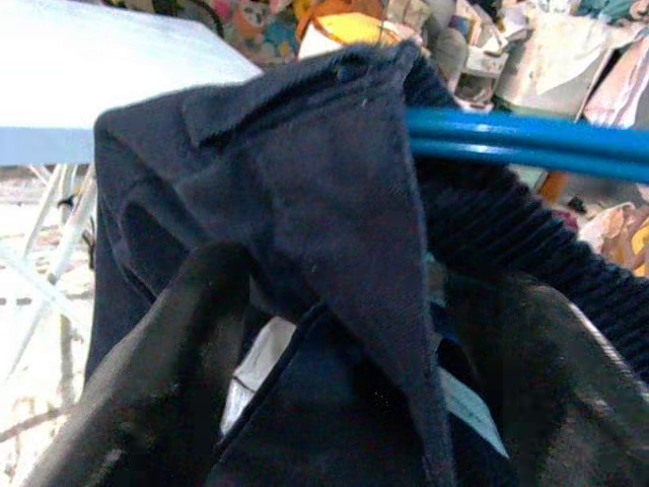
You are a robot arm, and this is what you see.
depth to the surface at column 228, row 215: 0.099 m
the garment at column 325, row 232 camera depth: 0.086 m
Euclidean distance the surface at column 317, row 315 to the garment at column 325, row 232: 0.027 m
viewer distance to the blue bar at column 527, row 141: 0.069 m
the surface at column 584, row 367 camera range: 0.060 m
